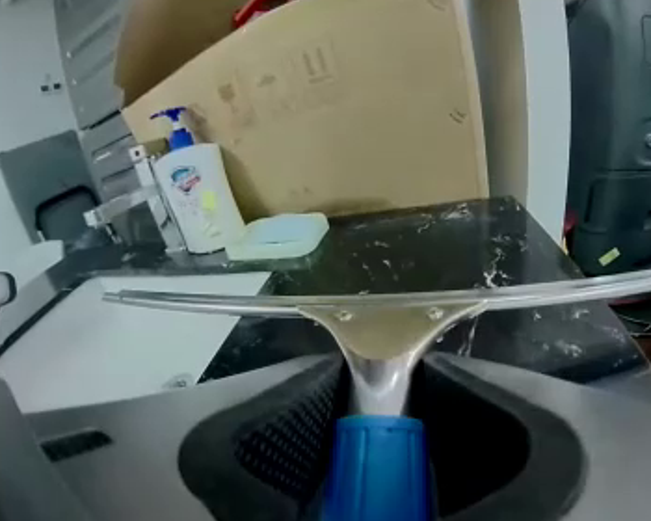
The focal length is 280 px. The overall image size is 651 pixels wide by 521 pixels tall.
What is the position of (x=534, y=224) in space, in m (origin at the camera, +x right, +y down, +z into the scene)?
(0.229, -0.034, 0.257)

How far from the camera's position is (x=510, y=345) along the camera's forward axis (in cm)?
15.8

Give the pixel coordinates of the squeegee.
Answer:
[380, 311]

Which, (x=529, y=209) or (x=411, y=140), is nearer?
(x=411, y=140)

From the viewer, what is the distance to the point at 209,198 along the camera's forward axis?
37.5 centimetres

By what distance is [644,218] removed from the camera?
19.35 inches

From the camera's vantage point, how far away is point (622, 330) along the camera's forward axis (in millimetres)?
125

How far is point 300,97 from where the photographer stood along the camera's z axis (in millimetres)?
300

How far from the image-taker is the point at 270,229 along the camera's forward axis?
380mm

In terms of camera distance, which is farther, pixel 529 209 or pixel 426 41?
pixel 529 209

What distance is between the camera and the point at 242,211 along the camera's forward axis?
44.6cm

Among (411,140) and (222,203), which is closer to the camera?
(411,140)

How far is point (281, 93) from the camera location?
302 millimetres

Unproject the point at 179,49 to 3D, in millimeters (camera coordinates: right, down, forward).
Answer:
(-307, -395, 446)

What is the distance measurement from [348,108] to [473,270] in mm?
226

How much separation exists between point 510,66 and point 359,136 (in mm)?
458

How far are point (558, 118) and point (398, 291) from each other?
0.53 metres

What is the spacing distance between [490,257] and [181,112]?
16.48 inches
